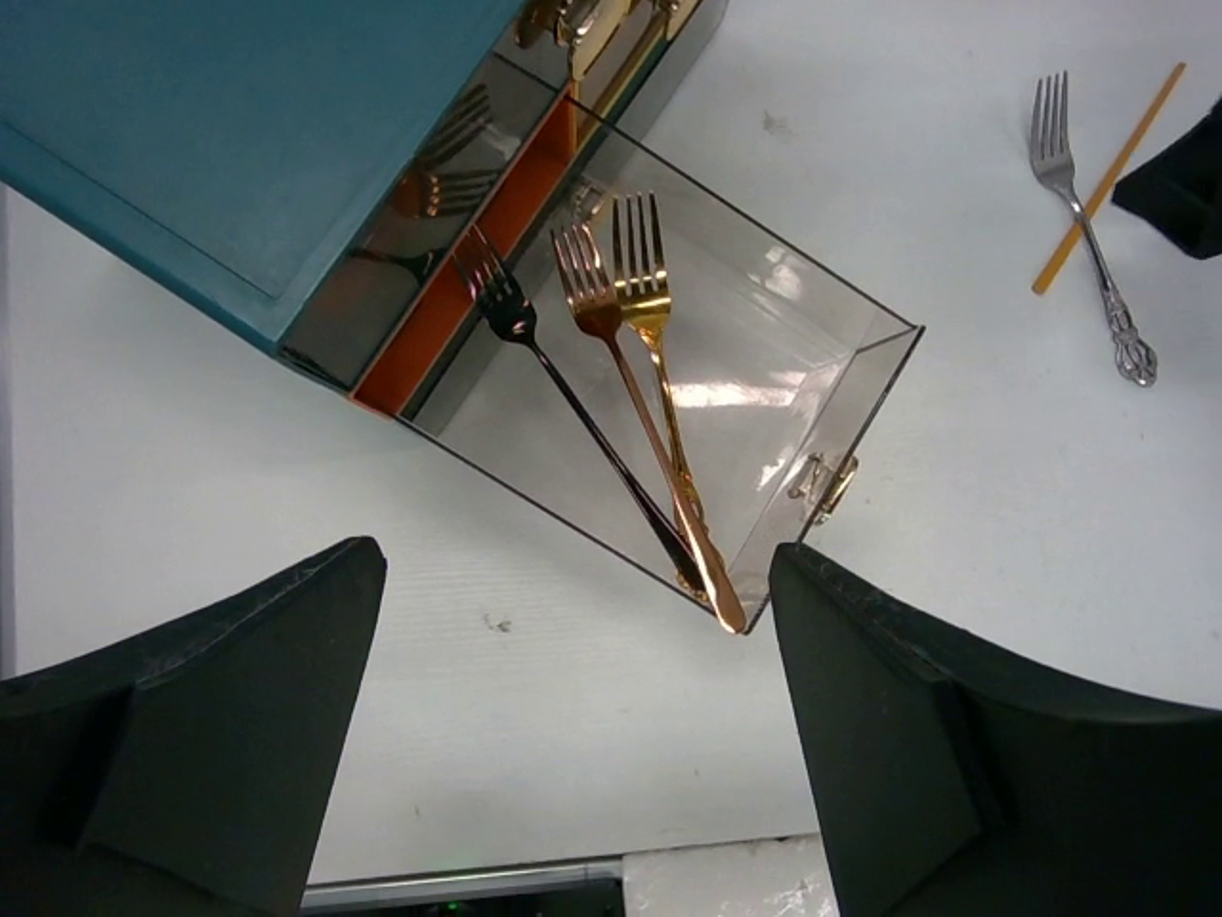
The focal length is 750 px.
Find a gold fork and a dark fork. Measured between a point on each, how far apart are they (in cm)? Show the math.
Gold fork: at (592, 297), depth ≈ 36.4 cm
Dark fork: at (506, 310), depth ≈ 37.5 cm
Difference in the image plane ≈ 4.4 cm
Depth difference = 37.5 − 36.4 = 1.1 cm
Straight-line distance = √(difference in the image plane² + depth difference²) = √(4.4² + 1.1²) = 4.5 cm
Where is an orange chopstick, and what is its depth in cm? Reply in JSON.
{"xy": [1054, 266], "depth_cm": 47.1}
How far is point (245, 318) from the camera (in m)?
0.22
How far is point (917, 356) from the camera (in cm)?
46.5
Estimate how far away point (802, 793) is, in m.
0.44
